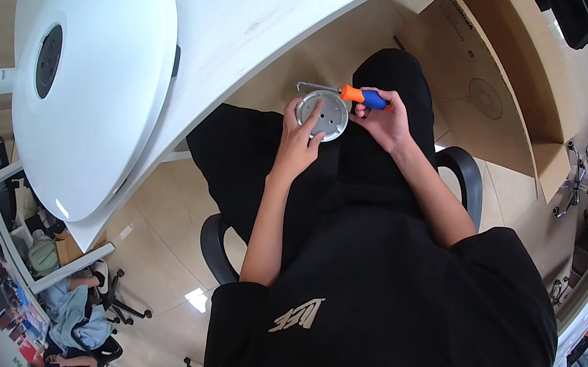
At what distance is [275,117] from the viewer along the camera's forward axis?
1.936ft

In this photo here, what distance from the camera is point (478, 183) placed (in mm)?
394

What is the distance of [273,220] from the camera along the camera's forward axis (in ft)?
1.456

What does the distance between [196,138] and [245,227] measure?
0.786 feet

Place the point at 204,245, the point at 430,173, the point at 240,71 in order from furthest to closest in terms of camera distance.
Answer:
the point at 204,245 > the point at 430,173 > the point at 240,71

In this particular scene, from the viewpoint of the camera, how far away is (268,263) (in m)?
0.424

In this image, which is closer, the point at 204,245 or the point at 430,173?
the point at 430,173

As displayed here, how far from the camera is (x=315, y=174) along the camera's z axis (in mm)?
564

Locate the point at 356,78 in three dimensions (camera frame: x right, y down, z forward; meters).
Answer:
(0.152, -0.254, 0.533)

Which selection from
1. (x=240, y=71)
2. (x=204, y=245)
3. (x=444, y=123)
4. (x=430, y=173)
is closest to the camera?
(x=240, y=71)

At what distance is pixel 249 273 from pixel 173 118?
1.018ft

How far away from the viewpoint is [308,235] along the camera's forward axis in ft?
1.422

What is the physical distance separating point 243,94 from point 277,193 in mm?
599

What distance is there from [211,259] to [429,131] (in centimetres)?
55.2

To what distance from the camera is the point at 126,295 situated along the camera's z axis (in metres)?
1.277

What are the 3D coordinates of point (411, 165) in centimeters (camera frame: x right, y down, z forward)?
(21.7, -3.2, 41.1)

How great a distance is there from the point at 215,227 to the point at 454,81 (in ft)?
2.658

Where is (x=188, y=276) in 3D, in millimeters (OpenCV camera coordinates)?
(-589, 528, 1192)

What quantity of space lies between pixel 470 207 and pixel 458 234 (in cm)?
10.2

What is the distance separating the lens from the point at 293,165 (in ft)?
1.462

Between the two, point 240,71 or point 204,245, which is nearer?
point 240,71

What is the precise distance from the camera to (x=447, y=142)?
879 millimetres
